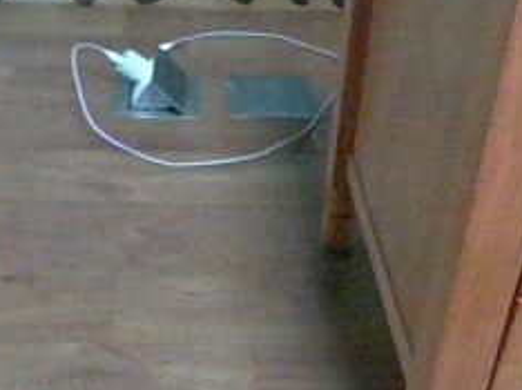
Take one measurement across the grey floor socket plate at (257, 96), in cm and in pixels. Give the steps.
True span: about 11.6 cm
Opposite edges: (230, 98), (313, 98)
Apparent span = 313 - 230 = 83 px
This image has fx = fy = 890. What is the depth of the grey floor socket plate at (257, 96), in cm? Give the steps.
Distance from the camera = focal length * true span / apparent span = 890 * 11.6 / 83 = 124.4 cm
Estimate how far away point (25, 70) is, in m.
1.29
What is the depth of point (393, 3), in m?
0.68
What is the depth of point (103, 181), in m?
1.06
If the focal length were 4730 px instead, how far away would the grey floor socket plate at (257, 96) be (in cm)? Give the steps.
Distance from the camera = focal length * true span / apparent span = 4730 * 11.6 / 83 = 661.1 cm
